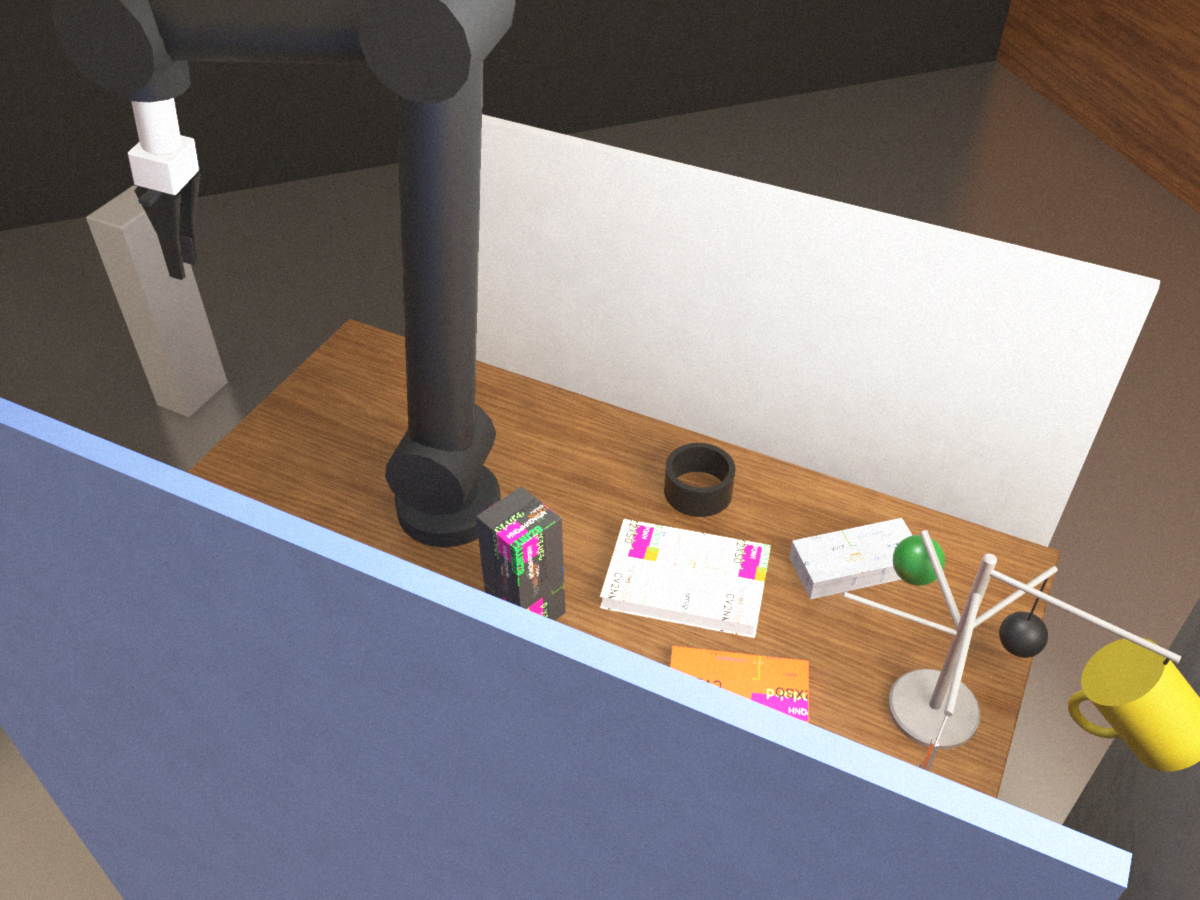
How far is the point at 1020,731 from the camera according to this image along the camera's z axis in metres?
2.21

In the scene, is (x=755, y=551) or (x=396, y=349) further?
(x=396, y=349)

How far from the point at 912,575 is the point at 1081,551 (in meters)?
1.53

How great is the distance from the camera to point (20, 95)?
3.25m

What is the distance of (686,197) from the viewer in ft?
5.54

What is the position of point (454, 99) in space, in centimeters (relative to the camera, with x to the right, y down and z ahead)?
(-13.4, -32.3, 102.1)

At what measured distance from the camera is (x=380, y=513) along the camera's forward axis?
1485 millimetres

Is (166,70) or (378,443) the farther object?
(378,443)

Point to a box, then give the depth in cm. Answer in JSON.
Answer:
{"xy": [523, 554], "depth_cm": 122.6}

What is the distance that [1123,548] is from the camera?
8.357ft

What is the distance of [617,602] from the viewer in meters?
1.36

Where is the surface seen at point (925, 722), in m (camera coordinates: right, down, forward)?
(0.363, 0.304, 1.238)

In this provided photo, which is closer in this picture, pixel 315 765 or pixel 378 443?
pixel 315 765

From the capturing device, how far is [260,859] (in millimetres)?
1246

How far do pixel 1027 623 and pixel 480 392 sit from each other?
0.83 meters

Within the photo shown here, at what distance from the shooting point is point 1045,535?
179.4cm

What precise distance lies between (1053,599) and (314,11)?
0.87m

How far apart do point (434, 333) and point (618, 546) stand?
1.238ft
